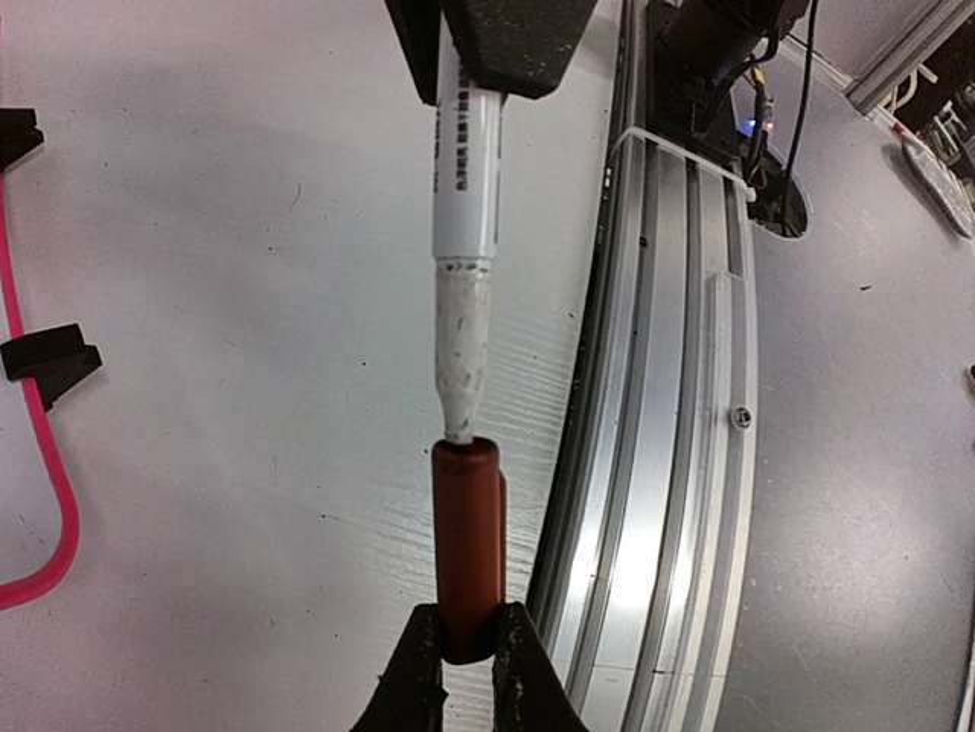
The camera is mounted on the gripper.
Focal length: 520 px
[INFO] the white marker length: 2.2in
